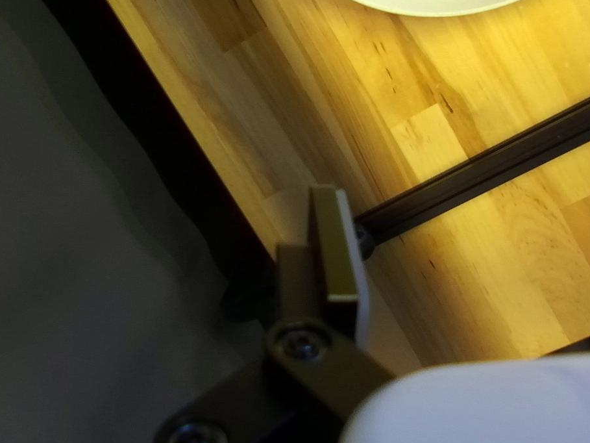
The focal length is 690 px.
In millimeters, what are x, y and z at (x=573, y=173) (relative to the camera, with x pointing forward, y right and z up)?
(464, 181, 32)

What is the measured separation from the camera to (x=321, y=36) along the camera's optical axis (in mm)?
449

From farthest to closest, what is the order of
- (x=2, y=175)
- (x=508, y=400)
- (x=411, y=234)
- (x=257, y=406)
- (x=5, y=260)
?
(x=411, y=234) → (x=2, y=175) → (x=5, y=260) → (x=257, y=406) → (x=508, y=400)

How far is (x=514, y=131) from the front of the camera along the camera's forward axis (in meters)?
0.459

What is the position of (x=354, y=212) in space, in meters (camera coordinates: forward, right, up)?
(0.489, 0.041, 0.006)

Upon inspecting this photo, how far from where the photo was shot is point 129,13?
1.500 feet

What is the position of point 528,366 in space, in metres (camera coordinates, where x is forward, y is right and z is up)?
(0.080, 0.026, -0.016)

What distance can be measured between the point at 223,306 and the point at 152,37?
25.4cm

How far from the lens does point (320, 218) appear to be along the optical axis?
12.9 centimetres

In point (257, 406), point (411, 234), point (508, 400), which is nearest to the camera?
point (508, 400)

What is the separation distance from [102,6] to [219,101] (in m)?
0.175

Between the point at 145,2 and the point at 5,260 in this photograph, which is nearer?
the point at 5,260

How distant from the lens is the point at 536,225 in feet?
1.572

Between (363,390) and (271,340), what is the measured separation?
1.6 cm

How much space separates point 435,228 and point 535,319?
0.099m

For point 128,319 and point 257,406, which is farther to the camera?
point 128,319

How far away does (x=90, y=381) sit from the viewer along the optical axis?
1.407ft

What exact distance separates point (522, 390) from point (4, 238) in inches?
15.89

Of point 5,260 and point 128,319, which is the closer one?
point 5,260

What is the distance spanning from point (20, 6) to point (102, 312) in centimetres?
27.8

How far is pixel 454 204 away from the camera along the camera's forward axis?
1.562 ft

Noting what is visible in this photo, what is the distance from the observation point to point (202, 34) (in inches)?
17.96

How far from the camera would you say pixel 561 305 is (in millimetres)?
497
